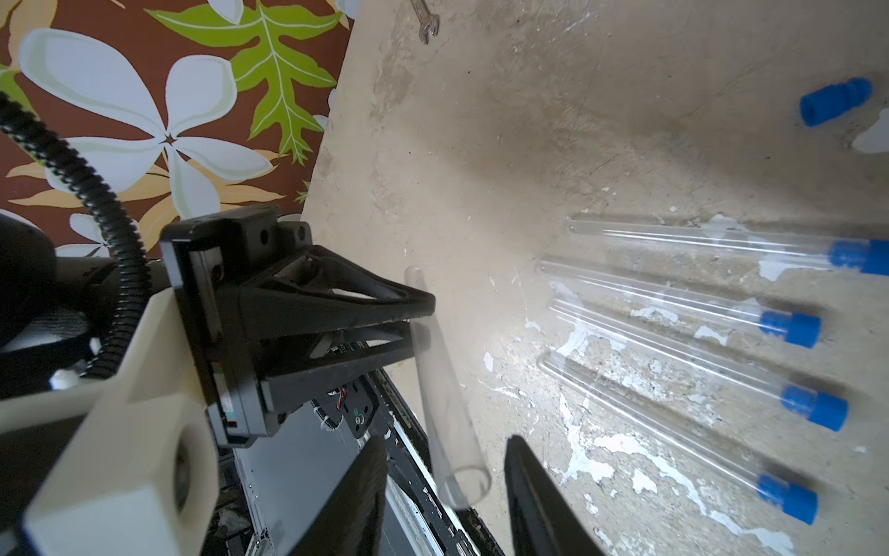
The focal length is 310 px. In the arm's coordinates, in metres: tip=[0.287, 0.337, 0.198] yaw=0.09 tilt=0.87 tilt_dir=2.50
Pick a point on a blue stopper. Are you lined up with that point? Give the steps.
Blue stopper: at (794, 499)
Where the gripper would land if lowered vertically: (608, 363)
Offset right in the image ≈ 0.092 m
Offset up in the image ≈ -0.053 m
Image right, in the arm's axes = (cos(yaw), sin(yaw)) = (cos(0.09), sin(0.09)) = (0.996, 0.090)
Image up, in the arm's axes = (-sin(yaw), cos(yaw)) = (-0.090, 0.996)
Move = offset right × image right + offset up × image up = 0.092 × (0.996, 0.090) + (-0.053) × (-0.090, 0.996) = (0.096, -0.045) m
Target = tip + move = (0.287, 0.337) + (0.096, -0.045) = (0.383, 0.292) m
Distance to move = √(0.096² + (-0.045)²) = 0.106 m
Lined up (within 0.02 m)? 0.106 ≥ 0.02, so no
